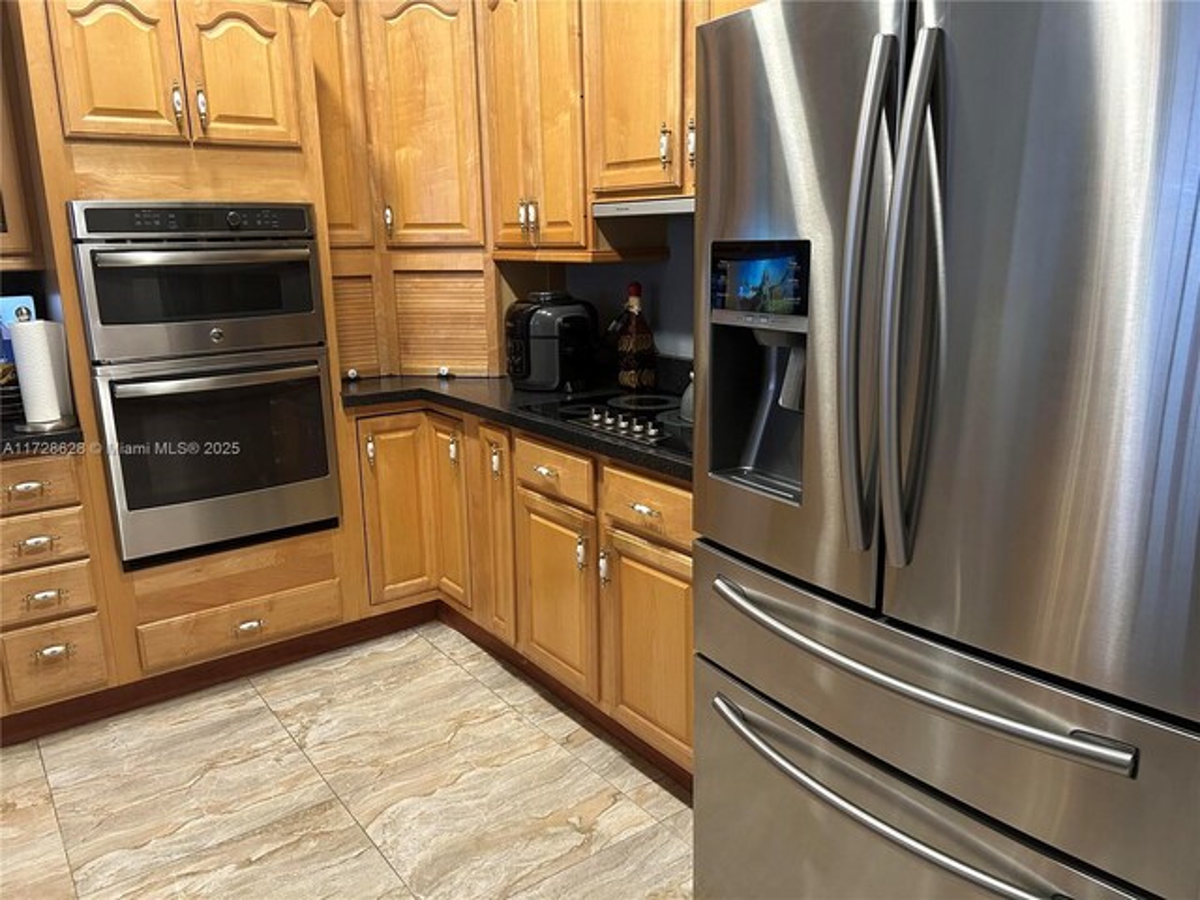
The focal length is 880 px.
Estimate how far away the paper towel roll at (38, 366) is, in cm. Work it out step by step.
Opposite edges: (34, 319), (50, 426)
Physical size ≈ 30.5 cm
Apparent size = √((50 − 34)² + (426 − 319)²) = 108 px
Depth = focal length × physical size ÷ apparent size = 880 × 30.5 ÷ 108 = 248.5 cm
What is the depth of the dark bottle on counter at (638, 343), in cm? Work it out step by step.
Opposite edges: (632, 282), (638, 391)
Physical size ≈ 34.5 cm
Apparent size = √((638 − 632)² + (391 − 282)²) = 109 px
Depth = focal length × physical size ÷ apparent size = 880 × 34.5 ÷ 109 = 278.5 cm
